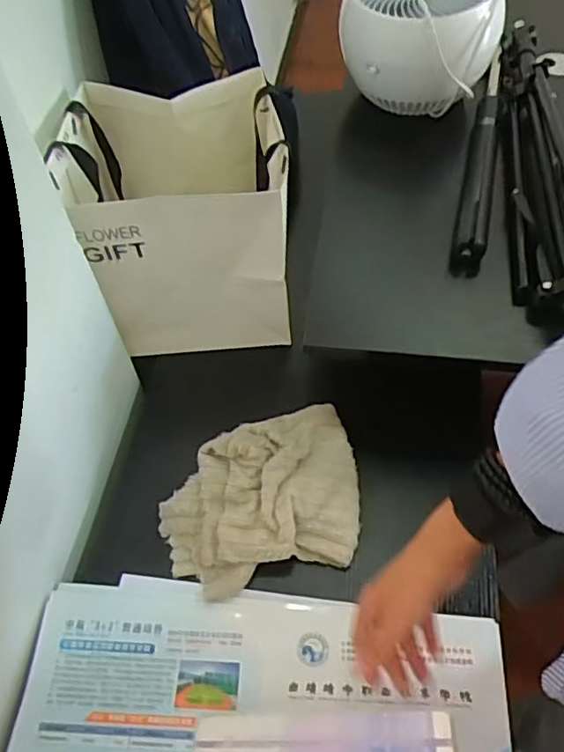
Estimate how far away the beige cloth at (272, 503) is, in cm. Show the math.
Edge pixels: (159, 532), (358, 479)
Physical span: about 20.9 cm
Apparent span = sqrt((358 - 159)^2 + (532 - 479)^2) = 206 px
Focal length: about 600 px
Depth = focal length * physical span / apparent span = 600 * 20.9 / 206 = 60.9 cm
